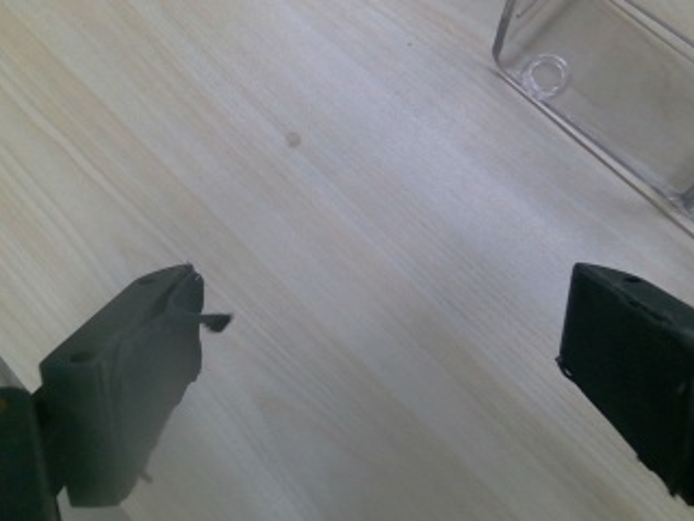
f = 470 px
> Given the spot at x=100, y=378 and the spot at x=341, y=111, return the one farther from the camera. Answer in JSON.
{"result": "spot at x=341, y=111"}
> The spot at x=14, y=22 or the spot at x=510, y=326: which one is farther away from the camera? Answer in JSON.
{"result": "spot at x=14, y=22"}
> Has the spot at x=280, y=480 got more than 100 mm of space between it and the camera? Answer in JSON.
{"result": true}
> How much distance separates the camera from the spot at x=463, y=242, in millimeters? Answer in JSON.
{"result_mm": 171}
> Tell me the distance from the viewpoint to the spot at x=183, y=417. Measure in millimeters. Answer in JSON.
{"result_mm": 183}
